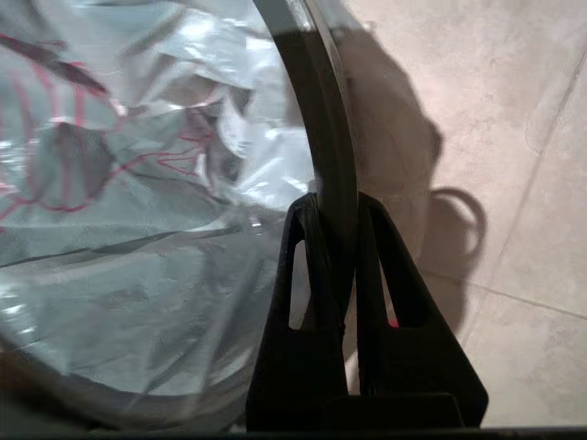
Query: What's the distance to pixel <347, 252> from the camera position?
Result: about 11.2 cm
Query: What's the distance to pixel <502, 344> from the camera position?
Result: about 45.4 cm
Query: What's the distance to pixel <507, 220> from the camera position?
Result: about 41.6 cm
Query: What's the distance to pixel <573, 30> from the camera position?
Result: about 35.6 cm
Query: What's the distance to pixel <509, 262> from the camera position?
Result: about 42.8 cm
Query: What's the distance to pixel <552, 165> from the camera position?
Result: about 39.2 cm
